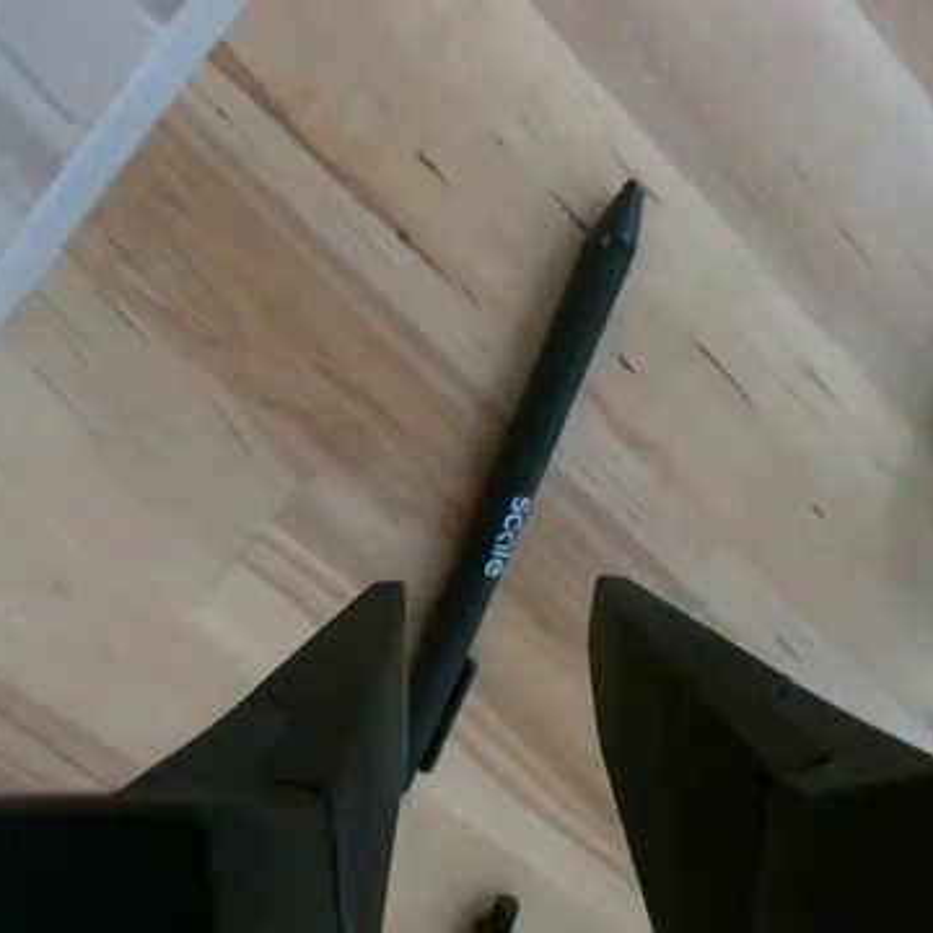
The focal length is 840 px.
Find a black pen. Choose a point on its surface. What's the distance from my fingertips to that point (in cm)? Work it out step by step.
Where the fingertips would meet: pixel (495, 610), depth ≈ 10.9 cm
Black pen: pixel (441, 672), depth ≈ 18.3 cm
Forward = object depth - fingertip depth = 18.3 - 10.9 = 7.4 cm
Right of the fingertips ≈ -0.5 cm
Down from the fingertips ≈ 2.6 cm
Total distance = √(forward² + right² + down²) = √(7.4² + (-0.5)² + 2.6²) = 7.9 cm
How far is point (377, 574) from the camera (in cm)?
18.1
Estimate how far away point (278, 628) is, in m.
0.181
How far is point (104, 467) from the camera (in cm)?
16.8
